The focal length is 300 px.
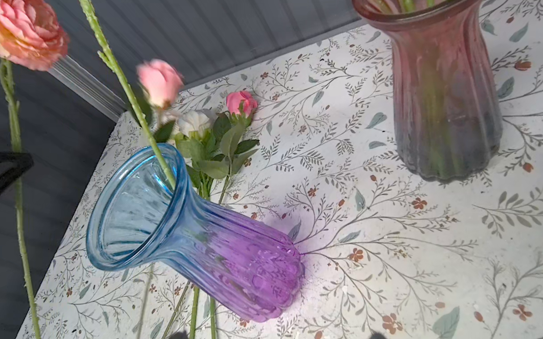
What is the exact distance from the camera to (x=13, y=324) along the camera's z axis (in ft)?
2.18

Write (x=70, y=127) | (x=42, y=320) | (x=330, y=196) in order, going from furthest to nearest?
(x=70, y=127) → (x=42, y=320) → (x=330, y=196)

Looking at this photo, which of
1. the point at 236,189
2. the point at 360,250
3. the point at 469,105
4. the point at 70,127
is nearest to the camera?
the point at 469,105

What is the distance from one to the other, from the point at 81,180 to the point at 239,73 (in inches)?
20.59

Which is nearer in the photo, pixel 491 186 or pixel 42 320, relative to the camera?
pixel 491 186

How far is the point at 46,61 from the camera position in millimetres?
226

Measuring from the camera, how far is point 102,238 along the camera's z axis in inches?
9.55

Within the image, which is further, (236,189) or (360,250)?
(236,189)

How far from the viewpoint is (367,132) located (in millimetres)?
425

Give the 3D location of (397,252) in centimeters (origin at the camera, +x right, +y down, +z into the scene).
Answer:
(14.0, 8.6, 32.7)

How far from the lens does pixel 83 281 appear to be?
59.1cm

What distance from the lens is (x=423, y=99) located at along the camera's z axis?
25.4 centimetres

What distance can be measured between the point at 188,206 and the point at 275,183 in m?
0.25

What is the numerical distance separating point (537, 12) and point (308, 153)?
1.103 ft

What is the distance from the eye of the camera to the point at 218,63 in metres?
0.74

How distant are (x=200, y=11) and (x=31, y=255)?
64.9 cm

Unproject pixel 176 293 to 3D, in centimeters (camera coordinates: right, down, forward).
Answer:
(-14.6, 17.8, 45.9)

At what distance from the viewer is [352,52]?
51.9 centimetres

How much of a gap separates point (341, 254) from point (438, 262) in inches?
4.06

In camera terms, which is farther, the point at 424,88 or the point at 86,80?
the point at 86,80

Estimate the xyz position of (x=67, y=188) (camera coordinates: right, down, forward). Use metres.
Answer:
(-0.531, 0.047, 0.791)

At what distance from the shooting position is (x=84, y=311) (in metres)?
0.55

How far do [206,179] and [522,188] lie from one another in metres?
0.44
